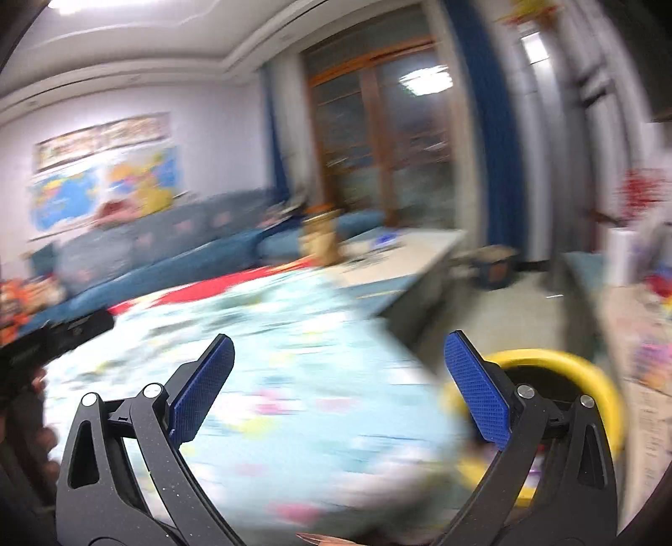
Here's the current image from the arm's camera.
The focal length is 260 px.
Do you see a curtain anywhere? yes
